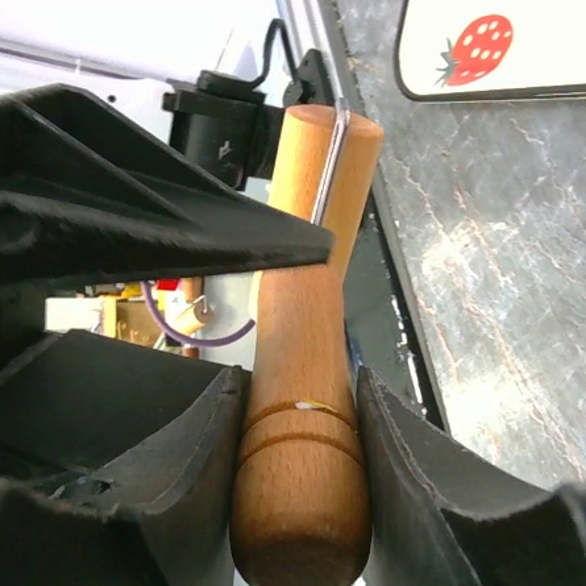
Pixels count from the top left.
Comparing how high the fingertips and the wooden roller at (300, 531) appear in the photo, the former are higher.
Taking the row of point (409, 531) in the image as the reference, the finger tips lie above it.
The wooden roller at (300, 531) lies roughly 0.05 m from the fingertips.
